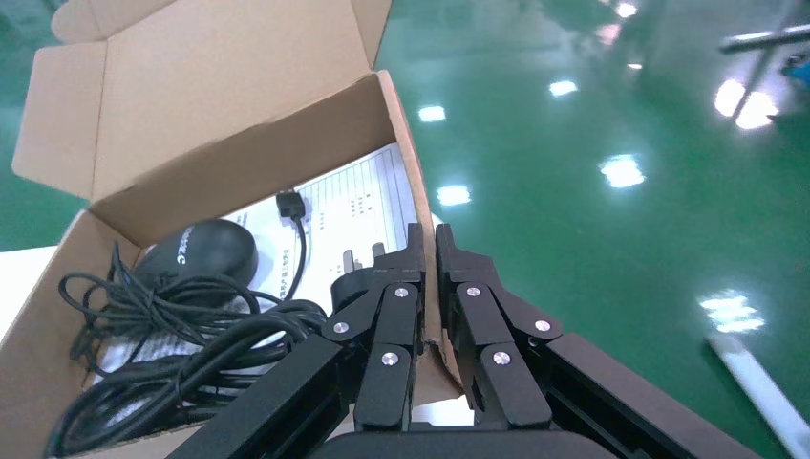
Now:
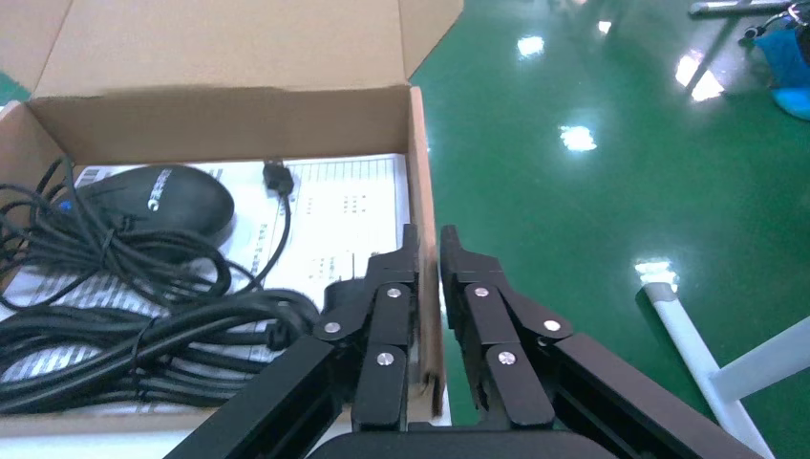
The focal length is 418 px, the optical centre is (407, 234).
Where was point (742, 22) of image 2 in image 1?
[780, 50]
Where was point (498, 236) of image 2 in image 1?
[544, 292]
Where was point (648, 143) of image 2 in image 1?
[693, 184]
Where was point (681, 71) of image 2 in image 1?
[720, 104]
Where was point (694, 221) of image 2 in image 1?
[756, 262]
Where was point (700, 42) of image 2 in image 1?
[736, 75]
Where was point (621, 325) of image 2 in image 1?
[686, 381]
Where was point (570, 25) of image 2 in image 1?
[598, 69]
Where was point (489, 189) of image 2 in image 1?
[531, 244]
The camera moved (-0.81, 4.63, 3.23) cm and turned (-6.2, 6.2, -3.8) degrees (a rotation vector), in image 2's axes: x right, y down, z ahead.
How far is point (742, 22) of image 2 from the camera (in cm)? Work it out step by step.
Same point in image 1: (780, 50)
Lens distortion: small
With the camera's turn undone = (780, 50) rotated by (6.2, -6.2, 3.8) degrees = (733, 36)
Parallax in y = 36 - 22 = 14 px
Pixels from centre = 36 - 234 = -198 px
Depth = (focal length * move down - pixels from centre * move ahead) / parallax = (418 * 4.63 - (-198) * 3.23) / 14 = (1935.34 - (-639.54)) / 14 = 2574.88 / 14 = 183.9 cm
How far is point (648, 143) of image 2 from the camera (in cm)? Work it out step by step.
Same point in image 1: (693, 184)
Lens distortion: small
With the camera's turn undone = (693, 184) rotated by (6.2, -6.2, 3.8) degrees = (639, 159)
Parallax in y = 159 - 143 = 16 px
Pixels from centre = 159 - 234 = -75 px
Depth = (focal length * move down - pixels from centre * move ahead) / parallax = (418 * 4.63 - (-75) * 3.23) / 16 = (1935.34 - (-242.25)) / 16 = 2177.59 / 16 = 136.1 cm
